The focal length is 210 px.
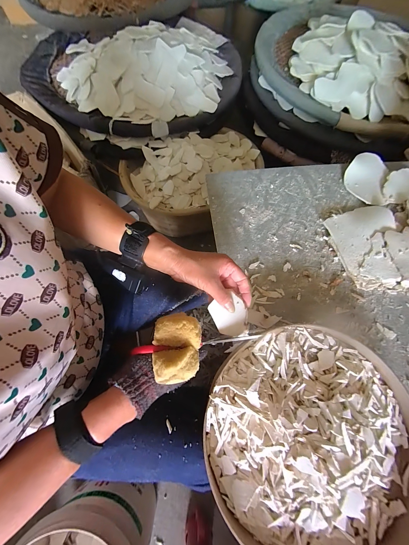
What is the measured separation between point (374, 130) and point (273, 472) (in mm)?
1039

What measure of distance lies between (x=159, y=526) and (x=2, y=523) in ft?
2.39

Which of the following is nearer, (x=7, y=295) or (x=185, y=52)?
(x=7, y=295)

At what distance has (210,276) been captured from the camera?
0.961 feet

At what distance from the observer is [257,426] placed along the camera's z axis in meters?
0.30

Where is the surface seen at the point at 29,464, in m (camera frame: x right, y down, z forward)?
(-0.169, 0.185, 0.204)

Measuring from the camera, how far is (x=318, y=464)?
0.917ft

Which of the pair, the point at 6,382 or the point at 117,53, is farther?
the point at 117,53

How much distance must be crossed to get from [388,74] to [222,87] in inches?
24.54

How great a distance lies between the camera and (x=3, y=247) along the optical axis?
162 mm

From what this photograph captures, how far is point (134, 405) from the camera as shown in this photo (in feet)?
0.82

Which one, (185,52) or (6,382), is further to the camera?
(185,52)

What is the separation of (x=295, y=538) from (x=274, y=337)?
253mm

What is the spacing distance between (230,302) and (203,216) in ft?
1.79

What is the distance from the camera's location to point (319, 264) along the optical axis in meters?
0.43

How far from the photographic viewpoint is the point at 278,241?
1.458 feet

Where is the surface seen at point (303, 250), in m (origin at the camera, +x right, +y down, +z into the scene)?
(0.204, -0.045, 0.438)

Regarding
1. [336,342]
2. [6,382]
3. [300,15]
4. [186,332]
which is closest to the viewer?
[6,382]

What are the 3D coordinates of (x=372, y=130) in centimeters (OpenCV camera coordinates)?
(59.6, -50.4, 75.4)

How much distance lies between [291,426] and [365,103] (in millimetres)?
1003

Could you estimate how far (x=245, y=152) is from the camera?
36.18 inches

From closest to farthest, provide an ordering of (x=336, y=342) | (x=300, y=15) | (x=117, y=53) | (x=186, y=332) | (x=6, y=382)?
(x=6, y=382) → (x=186, y=332) → (x=336, y=342) → (x=117, y=53) → (x=300, y=15)

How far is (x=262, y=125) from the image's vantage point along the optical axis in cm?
94.8
